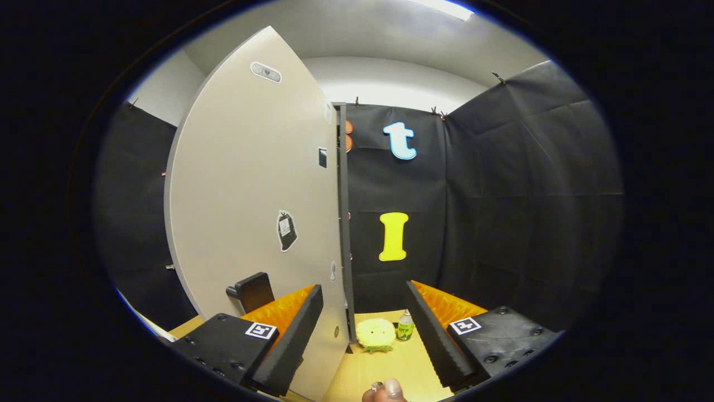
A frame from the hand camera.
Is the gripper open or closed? It is open.
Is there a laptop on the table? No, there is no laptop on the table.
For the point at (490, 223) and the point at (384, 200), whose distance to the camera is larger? point at (384, 200)
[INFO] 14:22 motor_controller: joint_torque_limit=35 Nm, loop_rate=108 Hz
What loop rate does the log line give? 108 Hz
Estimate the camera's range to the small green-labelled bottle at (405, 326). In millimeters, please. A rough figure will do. 513
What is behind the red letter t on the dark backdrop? The letter t is blue, not red.
